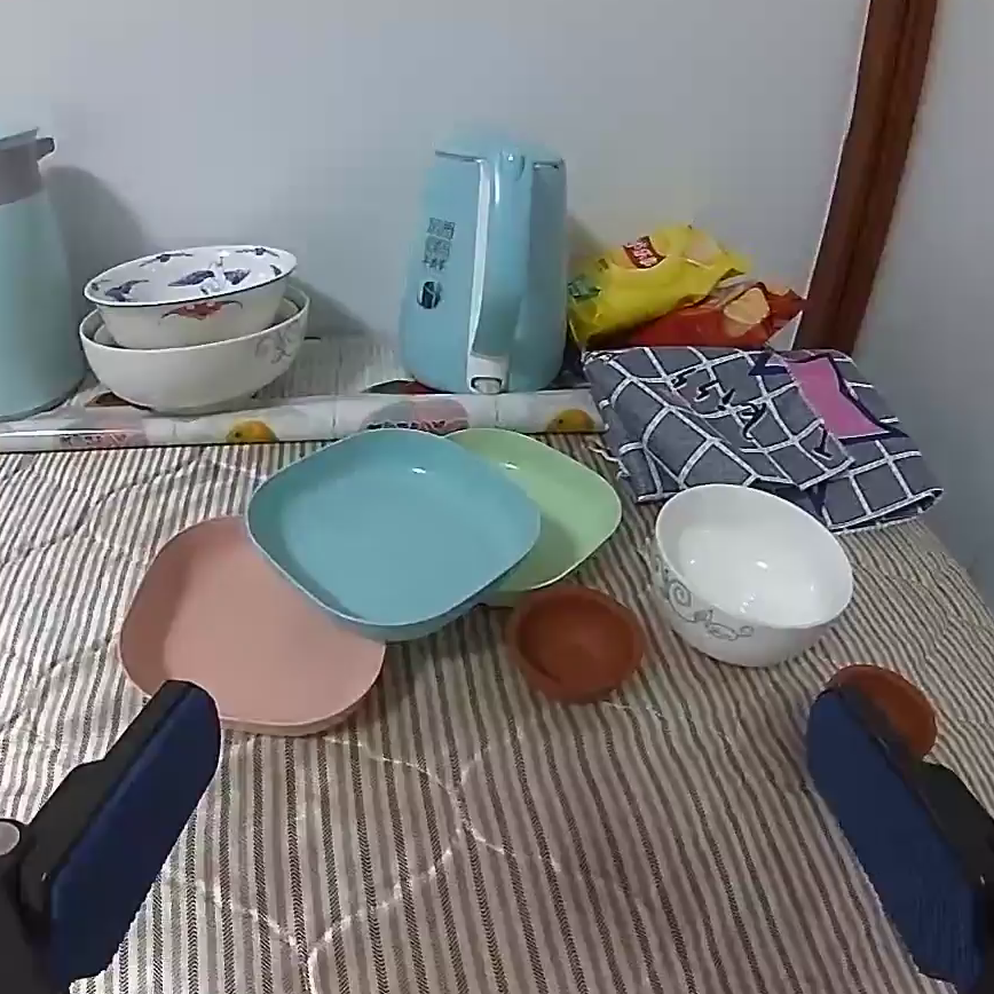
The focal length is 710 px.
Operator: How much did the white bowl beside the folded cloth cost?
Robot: I can't tell what the bowl cost from a photo.
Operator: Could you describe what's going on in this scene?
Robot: A gripper with dark blue pads reaches over a striped, quilted cloth where pink, blue and green plates overlap near a white bowl and small brown dishes. Behind them are stacked patterned bowls, a light blue jug-like kettle, a long printed roll, bright snack-style packets and a folded checked cloth. A pale wall with a strip of brown wood closes off the back.
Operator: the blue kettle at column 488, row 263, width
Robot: about 0.127 m
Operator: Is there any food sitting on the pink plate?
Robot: No, the pink plate is empty.
